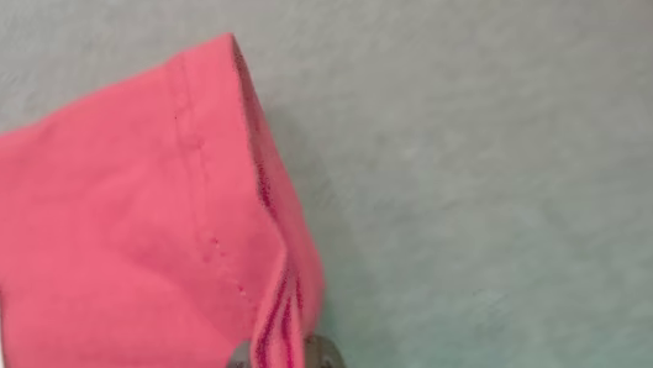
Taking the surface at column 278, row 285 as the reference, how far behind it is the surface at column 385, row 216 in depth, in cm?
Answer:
Approximately 3.3 centimetres.
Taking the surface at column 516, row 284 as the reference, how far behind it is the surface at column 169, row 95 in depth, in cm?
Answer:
Approximately 2.1 centimetres.
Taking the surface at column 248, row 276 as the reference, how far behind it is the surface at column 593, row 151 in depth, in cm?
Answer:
Approximately 3.4 centimetres.
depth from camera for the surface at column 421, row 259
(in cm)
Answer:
Approximately 12.7 centimetres.
